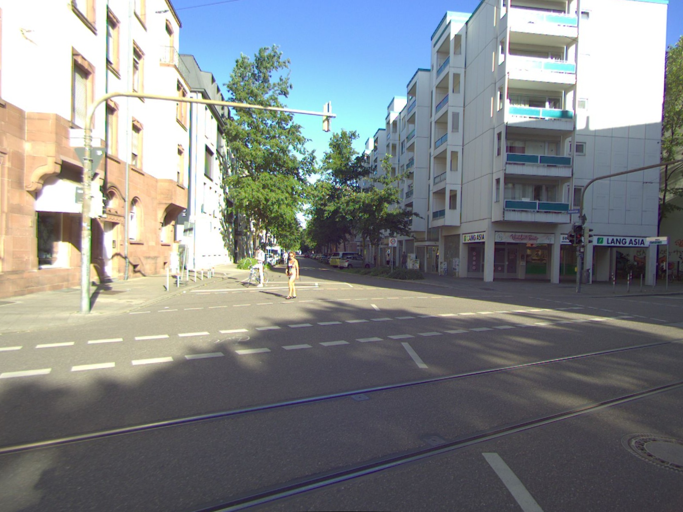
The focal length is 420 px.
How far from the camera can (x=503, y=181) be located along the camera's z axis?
27.5 metres

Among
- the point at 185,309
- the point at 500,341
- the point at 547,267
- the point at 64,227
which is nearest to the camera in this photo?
the point at 500,341

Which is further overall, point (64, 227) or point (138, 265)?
point (138, 265)

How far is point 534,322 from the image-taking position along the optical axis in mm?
9211

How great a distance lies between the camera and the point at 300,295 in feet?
46.5

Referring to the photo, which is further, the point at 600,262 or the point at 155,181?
the point at 600,262

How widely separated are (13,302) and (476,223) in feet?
81.5

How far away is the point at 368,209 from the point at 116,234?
20.1 metres

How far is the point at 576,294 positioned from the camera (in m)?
18.3

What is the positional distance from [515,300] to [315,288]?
7504 mm

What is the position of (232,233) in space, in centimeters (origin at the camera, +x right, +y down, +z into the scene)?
(-1333, -262, 5192)

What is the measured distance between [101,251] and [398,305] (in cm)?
1386

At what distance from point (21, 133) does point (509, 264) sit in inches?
1166

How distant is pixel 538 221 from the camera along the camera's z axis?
27.3 metres

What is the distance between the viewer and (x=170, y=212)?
2645cm

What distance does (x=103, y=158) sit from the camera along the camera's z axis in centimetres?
1770

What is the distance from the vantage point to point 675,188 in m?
37.3

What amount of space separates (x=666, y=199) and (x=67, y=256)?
159 ft

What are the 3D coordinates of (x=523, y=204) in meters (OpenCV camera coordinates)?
(11.24, -3.04, 25.75)

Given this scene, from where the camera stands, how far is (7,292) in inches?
469

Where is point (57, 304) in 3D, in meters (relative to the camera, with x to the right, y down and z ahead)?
(-7.20, 1.18, 10.78)

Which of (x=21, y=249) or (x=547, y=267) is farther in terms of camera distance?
(x=547, y=267)

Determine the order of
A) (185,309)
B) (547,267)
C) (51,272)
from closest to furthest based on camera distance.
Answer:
1. (185,309)
2. (51,272)
3. (547,267)
